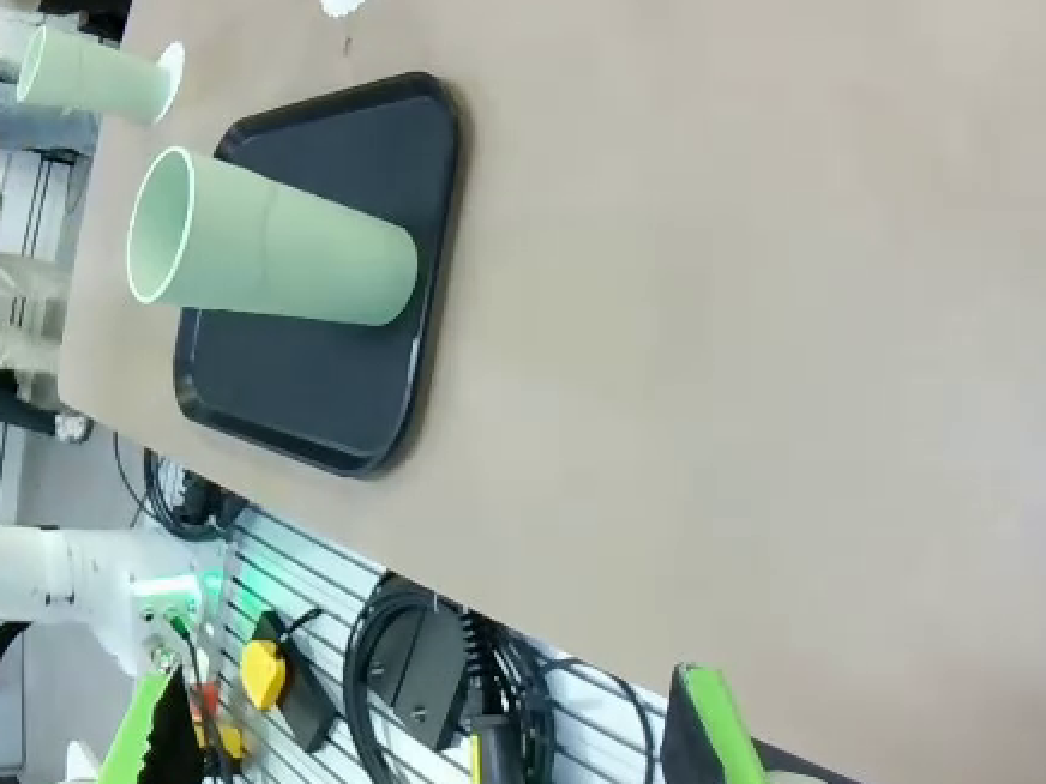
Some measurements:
the paper cup @ x=221, y=236 longest dimension: 0.169 metres.
the paper cup @ x=221, y=236_width: 0.072 metres.
distance from camera to the paper cup @ x=221, y=236: 0.431 metres.
